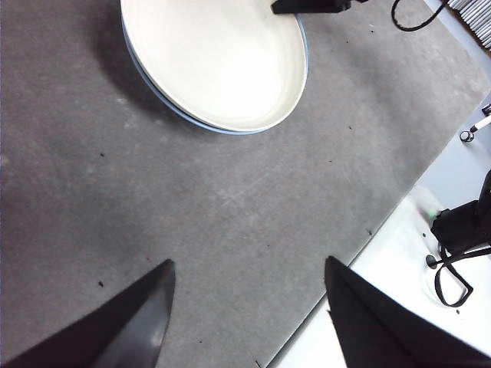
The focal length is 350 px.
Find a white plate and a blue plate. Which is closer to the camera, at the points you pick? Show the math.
White plate: pixel (223, 62), depth ≈ 39.6 cm
Blue plate: pixel (173, 108), depth ≈ 33.9 cm
Depths: 33.9 < 39.6
Answer: blue plate
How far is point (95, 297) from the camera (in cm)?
28.9
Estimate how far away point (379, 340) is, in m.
0.080
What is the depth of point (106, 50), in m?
0.388
